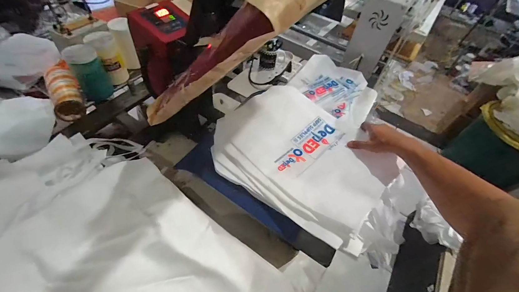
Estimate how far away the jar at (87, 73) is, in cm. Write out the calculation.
Opposite edges: (73, 45), (106, 100)
True size ~ 21.9 cm
Size in the image = sqrt((106 - 73)**2 + (100 - 45)**2) = 64 px
Focal length ~ 240 px
Depth = focal length * true size / size in the image = 240 * 21.9 / 64 = 82.1 cm
